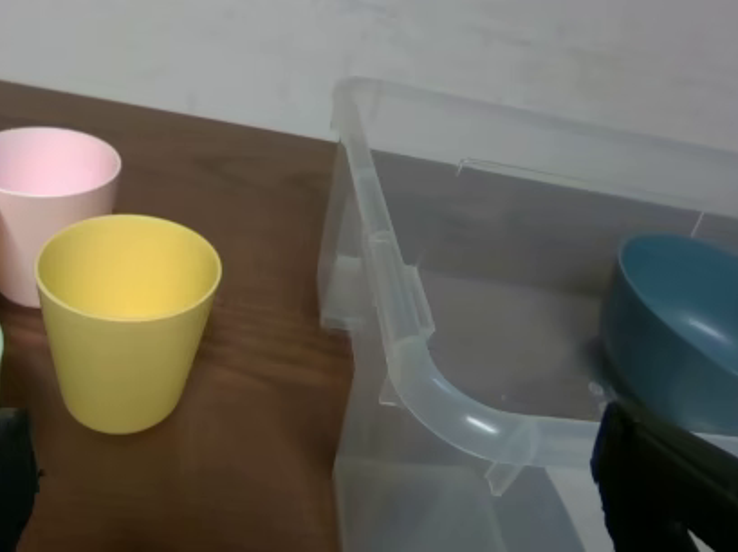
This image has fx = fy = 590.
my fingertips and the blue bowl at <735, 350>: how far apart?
Approx. 430mm.

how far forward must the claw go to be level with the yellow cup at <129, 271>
Approx. 182mm.

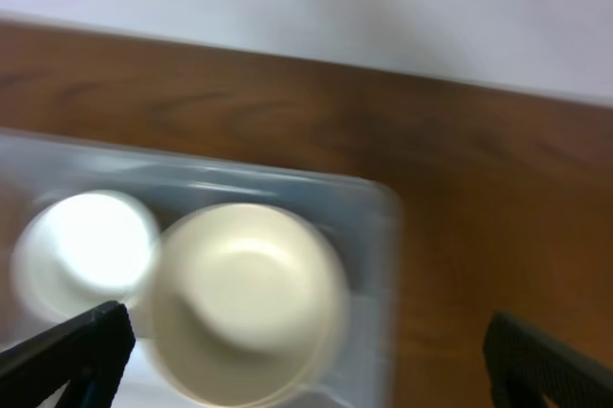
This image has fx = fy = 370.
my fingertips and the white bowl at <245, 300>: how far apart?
Approx. 291mm.

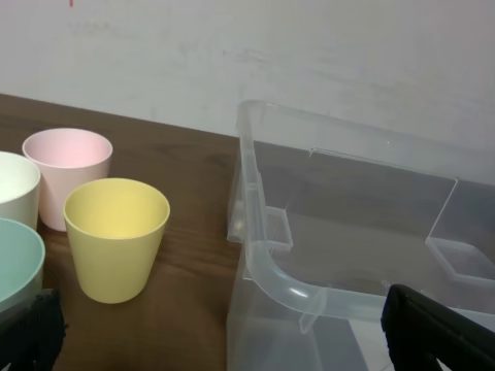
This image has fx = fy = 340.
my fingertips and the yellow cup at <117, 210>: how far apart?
Approx. 216mm.

